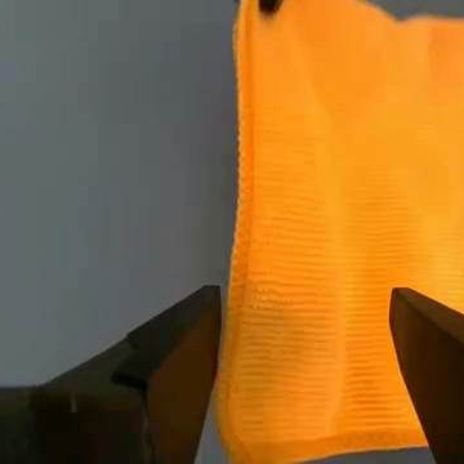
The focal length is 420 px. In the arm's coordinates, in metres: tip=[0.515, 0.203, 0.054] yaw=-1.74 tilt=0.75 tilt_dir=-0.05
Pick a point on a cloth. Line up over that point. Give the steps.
Cloth: pixel (459, 141)
Where the gripper would land: (306, 324)
Gap right in the image ≈ 0.065 m
Gap up in the image ≈ 0.077 m
Image right, in the arm's axes = (cos(yaw), sin(yaw)) = (cos(-1.74), sin(-1.74)) = (-0.168, -0.986)
Image up, in the arm's axes = (-sin(yaw), cos(yaw)) = (0.986, -0.168)
Move = gap right * image right + gap up * image up = 0.065 * (-0.168, -0.986) + 0.077 * (0.986, -0.168) = (0.065, -0.077) m
Goal = tip + move = (0.515, 0.203) + (0.065, -0.077) = (0.580, 0.126) m
Distance to move = sqrt(0.065^2 + (-0.077)^2) = 0.101 m
Lined up to begin with (within 0.02 m)? 0.101 >= 0.02, so no
